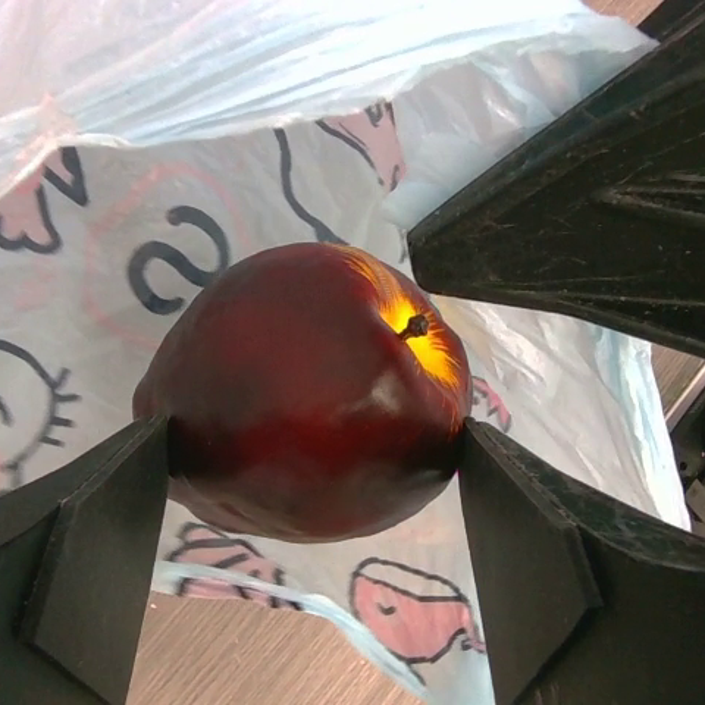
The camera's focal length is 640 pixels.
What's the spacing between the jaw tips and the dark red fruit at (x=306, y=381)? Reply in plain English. 28 millimeters from the fingertips.
